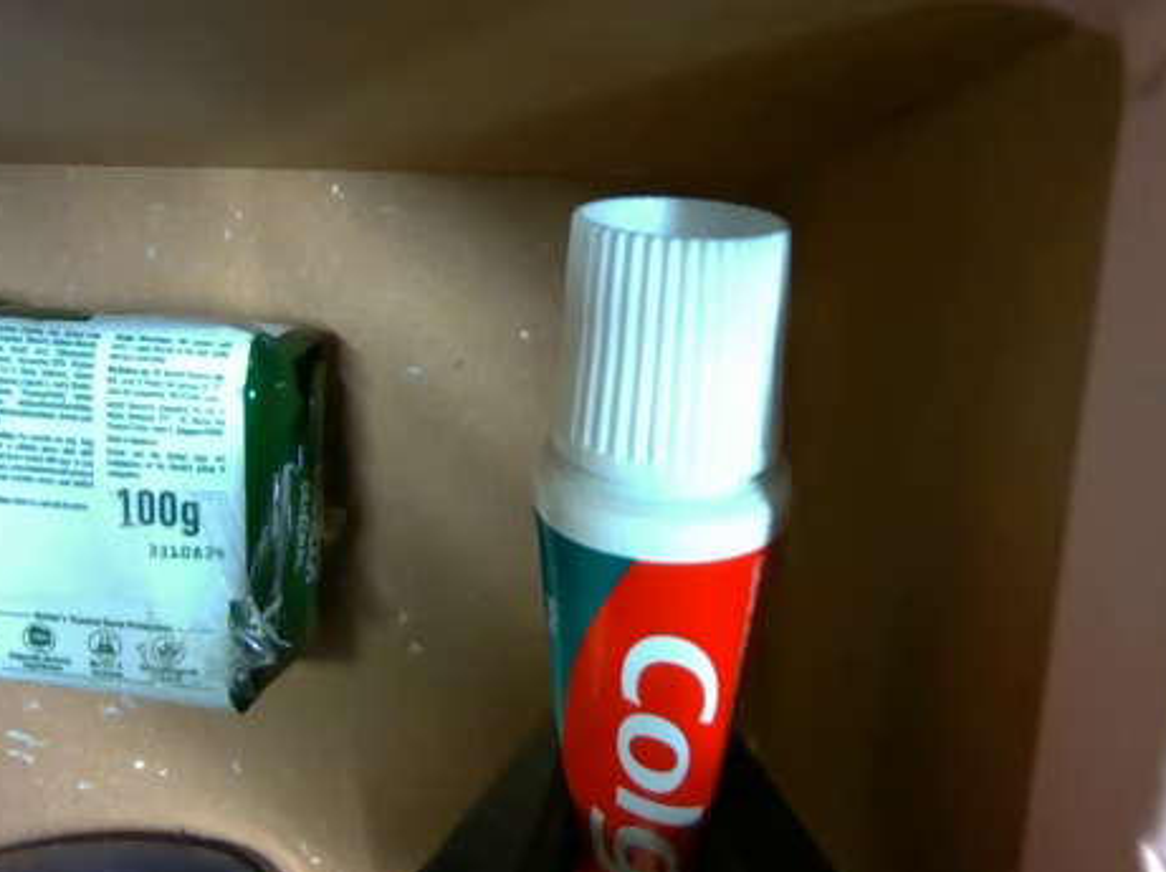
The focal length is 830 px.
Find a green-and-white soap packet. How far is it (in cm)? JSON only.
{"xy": [49, 494], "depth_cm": 10.1}
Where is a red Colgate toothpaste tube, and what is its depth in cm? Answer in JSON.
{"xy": [661, 585], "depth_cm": 6.2}
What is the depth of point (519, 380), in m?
0.14
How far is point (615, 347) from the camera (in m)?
0.06
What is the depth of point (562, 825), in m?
0.07
